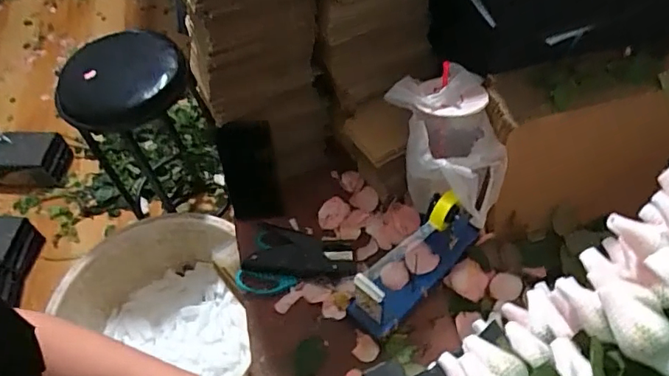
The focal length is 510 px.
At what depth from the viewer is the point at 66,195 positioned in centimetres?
191.4

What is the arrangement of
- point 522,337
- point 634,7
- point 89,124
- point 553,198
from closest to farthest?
point 522,337 < point 634,7 < point 553,198 < point 89,124

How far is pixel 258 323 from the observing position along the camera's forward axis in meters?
0.692

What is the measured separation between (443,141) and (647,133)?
267 mm

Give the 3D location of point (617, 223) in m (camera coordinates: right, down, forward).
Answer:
(0.260, 0.033, 0.468)

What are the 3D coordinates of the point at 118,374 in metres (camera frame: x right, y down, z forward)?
(-0.197, 0.171, 0.465)

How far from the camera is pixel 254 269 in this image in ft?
2.351

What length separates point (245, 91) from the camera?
660mm

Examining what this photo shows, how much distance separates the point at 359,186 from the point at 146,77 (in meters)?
0.571

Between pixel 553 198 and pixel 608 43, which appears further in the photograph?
pixel 553 198

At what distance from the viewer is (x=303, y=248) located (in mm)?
722

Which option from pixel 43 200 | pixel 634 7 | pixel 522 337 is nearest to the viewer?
pixel 522 337

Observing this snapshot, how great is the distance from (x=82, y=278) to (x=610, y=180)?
1296mm

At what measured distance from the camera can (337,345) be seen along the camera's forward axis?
0.663 metres

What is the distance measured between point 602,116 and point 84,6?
263.7 centimetres

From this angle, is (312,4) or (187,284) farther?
(187,284)

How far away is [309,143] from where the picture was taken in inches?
32.98

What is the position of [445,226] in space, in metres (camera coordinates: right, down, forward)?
(0.139, 0.048, 0.636)

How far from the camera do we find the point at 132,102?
3.585 feet

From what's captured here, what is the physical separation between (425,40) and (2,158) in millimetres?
1781

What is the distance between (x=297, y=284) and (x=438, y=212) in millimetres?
226

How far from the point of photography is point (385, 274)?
2.224 ft

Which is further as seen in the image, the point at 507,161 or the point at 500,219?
the point at 500,219
